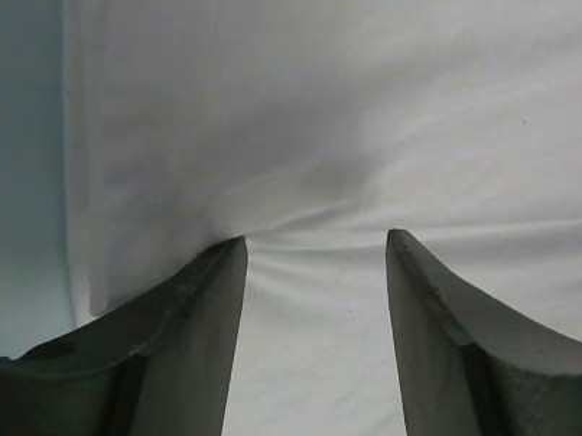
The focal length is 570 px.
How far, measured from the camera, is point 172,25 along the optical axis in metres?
0.101

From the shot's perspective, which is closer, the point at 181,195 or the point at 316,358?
the point at 181,195

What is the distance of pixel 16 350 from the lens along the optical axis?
13.9cm

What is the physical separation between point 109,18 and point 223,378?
0.261ft

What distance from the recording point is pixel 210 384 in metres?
0.114

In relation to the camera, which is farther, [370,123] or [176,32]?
[370,123]

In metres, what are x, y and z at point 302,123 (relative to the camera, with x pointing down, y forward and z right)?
(-0.022, 0.127, 0.003)

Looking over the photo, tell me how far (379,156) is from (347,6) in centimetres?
4.3

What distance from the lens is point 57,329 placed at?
13.9 cm

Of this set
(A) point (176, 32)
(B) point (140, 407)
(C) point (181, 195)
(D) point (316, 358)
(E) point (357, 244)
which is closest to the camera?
(B) point (140, 407)

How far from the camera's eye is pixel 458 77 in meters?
0.137

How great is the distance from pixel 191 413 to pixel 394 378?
143mm

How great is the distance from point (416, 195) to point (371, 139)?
0.029 m

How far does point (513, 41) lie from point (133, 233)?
103mm

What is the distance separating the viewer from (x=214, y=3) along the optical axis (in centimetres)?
10.2

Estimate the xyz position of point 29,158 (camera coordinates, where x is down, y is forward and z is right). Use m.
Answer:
(-0.012, 0.108, -0.050)

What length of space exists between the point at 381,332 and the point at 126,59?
5.30 inches

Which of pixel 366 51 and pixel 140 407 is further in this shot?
pixel 366 51

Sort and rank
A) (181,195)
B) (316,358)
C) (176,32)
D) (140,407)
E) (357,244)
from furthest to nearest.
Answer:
1. (316,358)
2. (357,244)
3. (181,195)
4. (176,32)
5. (140,407)

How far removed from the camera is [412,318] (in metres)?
0.115

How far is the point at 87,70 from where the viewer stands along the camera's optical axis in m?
0.101

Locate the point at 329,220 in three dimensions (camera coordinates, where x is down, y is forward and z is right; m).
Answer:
(0.000, 0.152, 0.011)

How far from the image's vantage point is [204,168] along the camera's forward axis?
0.401 feet
